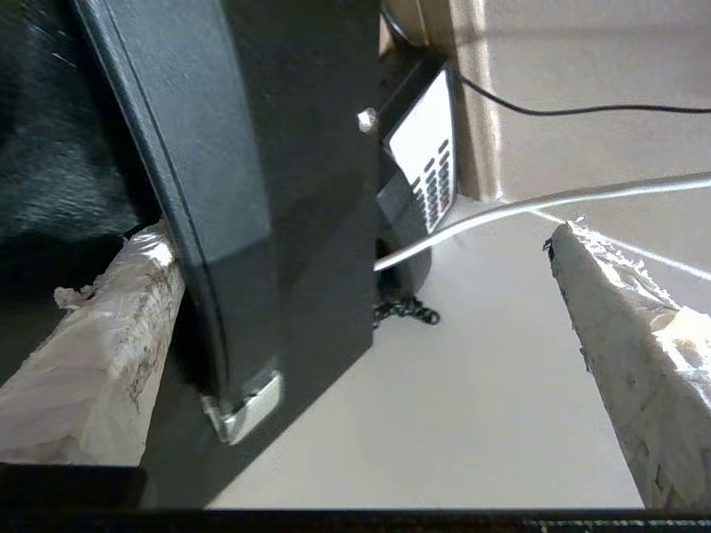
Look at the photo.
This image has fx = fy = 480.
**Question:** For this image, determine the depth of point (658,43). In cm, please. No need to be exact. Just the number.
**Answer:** 30

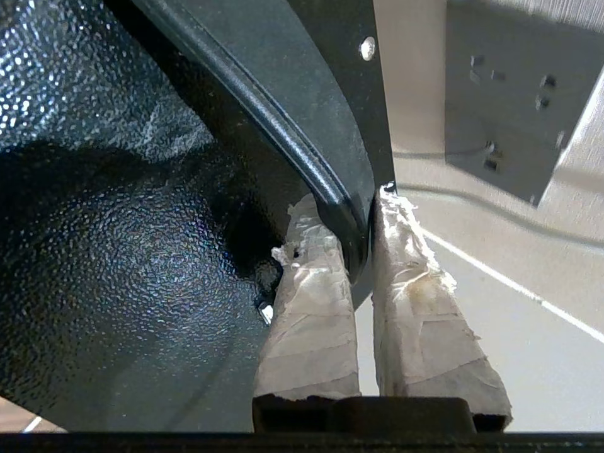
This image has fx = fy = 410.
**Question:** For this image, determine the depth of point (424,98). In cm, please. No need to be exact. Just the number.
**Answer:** 32

